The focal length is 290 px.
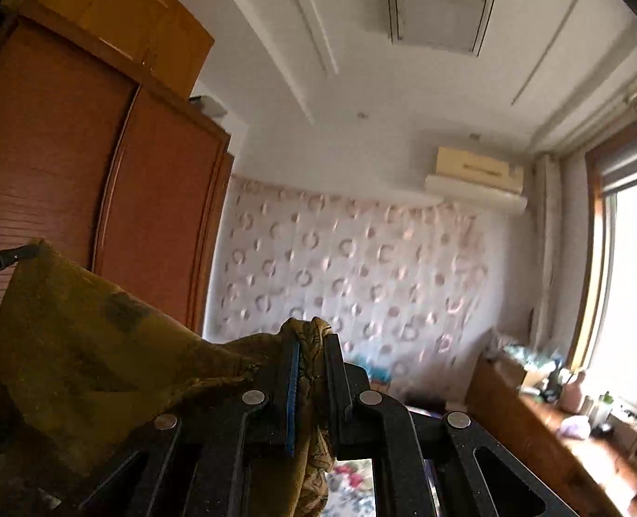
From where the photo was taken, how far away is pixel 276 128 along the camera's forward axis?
8.332 feet

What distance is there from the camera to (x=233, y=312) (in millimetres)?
2517

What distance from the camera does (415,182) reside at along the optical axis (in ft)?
7.278

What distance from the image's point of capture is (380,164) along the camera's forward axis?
229.2 cm

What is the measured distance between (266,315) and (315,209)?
3.300ft

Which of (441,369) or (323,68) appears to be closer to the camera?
(323,68)

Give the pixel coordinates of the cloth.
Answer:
[95,348]

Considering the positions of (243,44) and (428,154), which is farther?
(428,154)

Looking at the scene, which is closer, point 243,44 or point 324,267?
point 243,44

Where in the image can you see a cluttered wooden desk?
(597, 460)

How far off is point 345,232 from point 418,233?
59.2 cm

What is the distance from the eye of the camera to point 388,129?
2294mm

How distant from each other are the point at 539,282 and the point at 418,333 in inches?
42.10

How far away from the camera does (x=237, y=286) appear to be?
2.521 meters

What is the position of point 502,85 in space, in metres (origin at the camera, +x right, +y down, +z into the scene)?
(1.178, -1.116, 1.309)

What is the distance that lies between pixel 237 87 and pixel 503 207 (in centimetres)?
234.8

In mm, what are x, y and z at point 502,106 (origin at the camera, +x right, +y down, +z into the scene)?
(1291, -1081, 1502)

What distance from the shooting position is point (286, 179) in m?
2.473

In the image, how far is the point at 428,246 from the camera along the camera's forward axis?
85.41 inches
